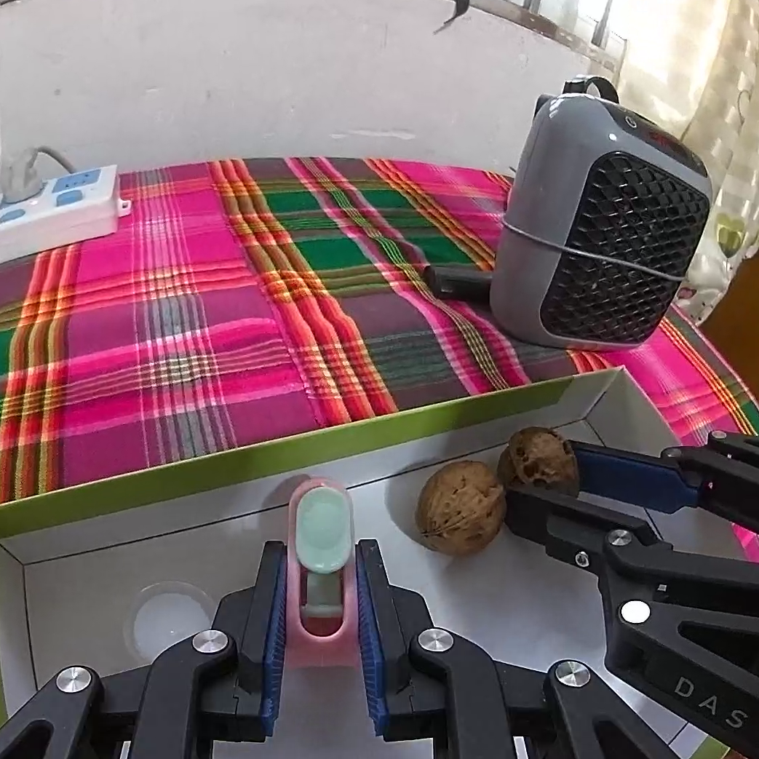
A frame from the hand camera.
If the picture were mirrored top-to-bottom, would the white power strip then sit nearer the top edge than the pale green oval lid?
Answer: No
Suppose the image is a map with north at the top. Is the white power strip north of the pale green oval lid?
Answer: Yes
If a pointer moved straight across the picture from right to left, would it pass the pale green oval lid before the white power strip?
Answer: Yes
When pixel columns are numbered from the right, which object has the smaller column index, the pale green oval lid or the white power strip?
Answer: The pale green oval lid
